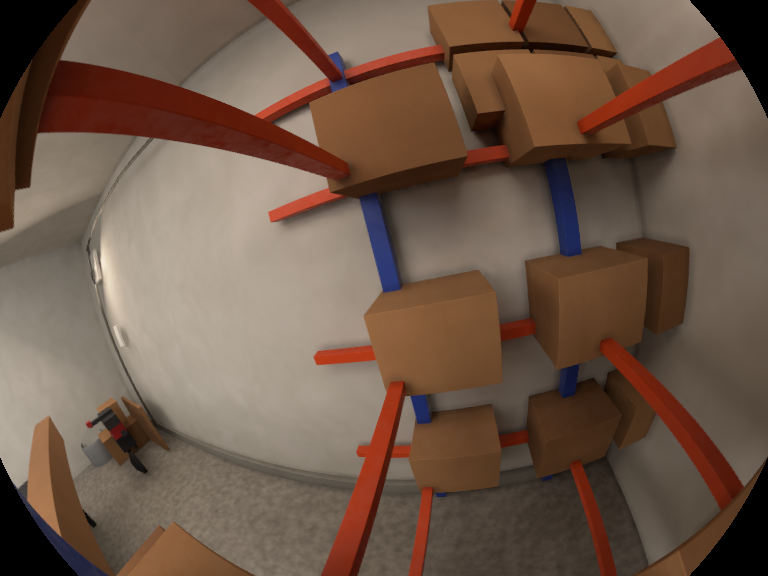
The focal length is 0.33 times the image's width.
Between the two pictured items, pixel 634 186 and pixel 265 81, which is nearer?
pixel 634 186

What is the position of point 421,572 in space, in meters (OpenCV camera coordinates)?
(0.144, 1.094, 0.515)

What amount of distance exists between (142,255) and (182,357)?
93.7 centimetres

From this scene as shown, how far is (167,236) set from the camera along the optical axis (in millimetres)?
1291

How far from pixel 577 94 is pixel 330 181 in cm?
82.2

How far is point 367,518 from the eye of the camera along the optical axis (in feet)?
1.115

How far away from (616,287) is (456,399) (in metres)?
0.892

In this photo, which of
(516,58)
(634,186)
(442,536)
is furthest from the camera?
(442,536)

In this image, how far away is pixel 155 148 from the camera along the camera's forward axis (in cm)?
114.0

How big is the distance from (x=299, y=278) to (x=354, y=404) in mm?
737

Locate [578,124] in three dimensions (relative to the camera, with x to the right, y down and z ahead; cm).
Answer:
(56.3, -47.3, 46.8)

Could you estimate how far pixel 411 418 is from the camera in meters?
1.235

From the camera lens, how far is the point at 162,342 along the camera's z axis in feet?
5.377

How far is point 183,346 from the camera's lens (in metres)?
1.545

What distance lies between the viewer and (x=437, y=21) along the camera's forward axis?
54.6 centimetres

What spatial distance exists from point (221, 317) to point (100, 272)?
2.624 m

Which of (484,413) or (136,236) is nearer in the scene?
(484,413)

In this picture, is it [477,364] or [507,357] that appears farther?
[507,357]

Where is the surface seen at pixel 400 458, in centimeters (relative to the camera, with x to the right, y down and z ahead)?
(10.5, 108.1, 135.2)

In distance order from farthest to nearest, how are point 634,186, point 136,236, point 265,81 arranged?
point 136,236
point 265,81
point 634,186

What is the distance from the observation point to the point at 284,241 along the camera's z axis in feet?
3.630

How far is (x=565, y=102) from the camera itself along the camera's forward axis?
0.461m

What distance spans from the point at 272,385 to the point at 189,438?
220.4cm
